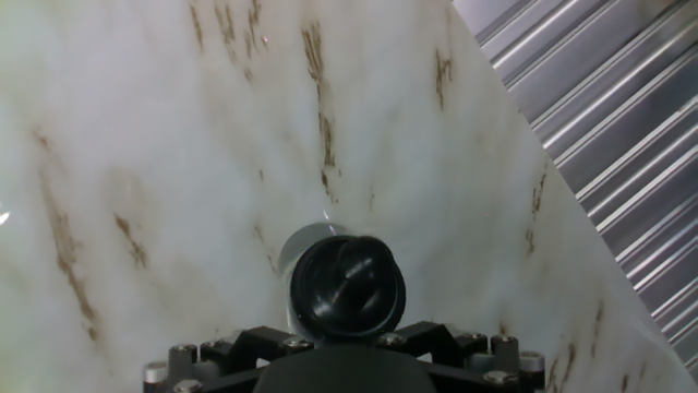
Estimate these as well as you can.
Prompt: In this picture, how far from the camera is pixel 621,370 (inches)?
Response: ~18.8 inches.

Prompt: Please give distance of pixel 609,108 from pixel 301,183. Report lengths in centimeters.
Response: ~25.6 centimeters.

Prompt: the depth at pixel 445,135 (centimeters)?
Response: ~37.6 centimeters.

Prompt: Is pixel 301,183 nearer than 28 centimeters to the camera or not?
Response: No.

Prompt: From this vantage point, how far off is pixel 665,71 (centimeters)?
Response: ~40.4 centimeters.

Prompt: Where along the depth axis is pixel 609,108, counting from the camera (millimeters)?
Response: ~402 millimeters.

